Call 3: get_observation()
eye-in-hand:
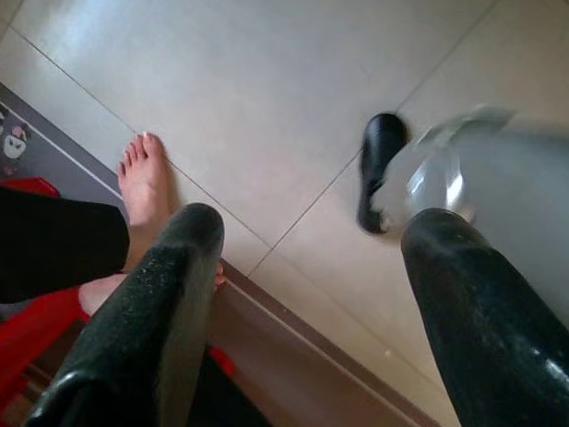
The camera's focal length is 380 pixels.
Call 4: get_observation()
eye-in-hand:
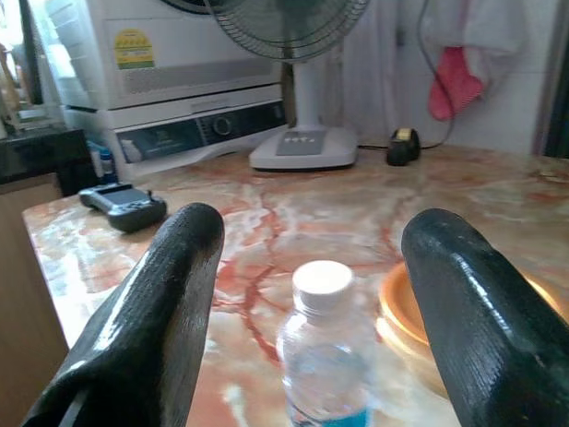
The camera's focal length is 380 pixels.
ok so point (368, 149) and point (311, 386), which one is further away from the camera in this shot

point (368, 149)

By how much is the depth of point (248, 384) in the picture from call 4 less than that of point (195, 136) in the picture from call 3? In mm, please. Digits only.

354

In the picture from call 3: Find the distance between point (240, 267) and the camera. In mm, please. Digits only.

679

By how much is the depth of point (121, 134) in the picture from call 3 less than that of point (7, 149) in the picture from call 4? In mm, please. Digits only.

193

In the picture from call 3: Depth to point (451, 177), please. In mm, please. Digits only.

232

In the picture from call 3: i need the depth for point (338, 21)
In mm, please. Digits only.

558

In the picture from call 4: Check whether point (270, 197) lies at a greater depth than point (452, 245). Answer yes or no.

yes

